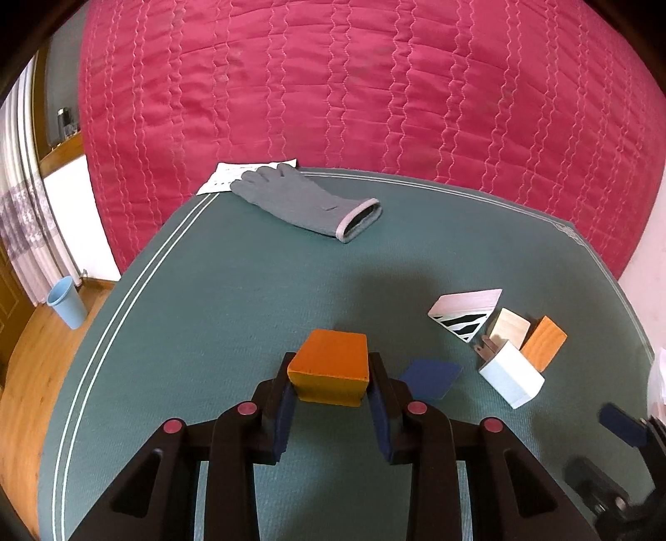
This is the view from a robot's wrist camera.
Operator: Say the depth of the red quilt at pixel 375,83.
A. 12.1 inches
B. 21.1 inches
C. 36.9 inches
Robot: A.
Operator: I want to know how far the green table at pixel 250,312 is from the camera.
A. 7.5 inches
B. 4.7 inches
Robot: A.
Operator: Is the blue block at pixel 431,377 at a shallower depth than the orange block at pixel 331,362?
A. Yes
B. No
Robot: B.
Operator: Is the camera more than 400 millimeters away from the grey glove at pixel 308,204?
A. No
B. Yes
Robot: A.
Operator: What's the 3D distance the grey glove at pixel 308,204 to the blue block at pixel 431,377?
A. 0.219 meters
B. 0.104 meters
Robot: A.
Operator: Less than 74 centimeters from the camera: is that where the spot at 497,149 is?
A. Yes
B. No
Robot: A.
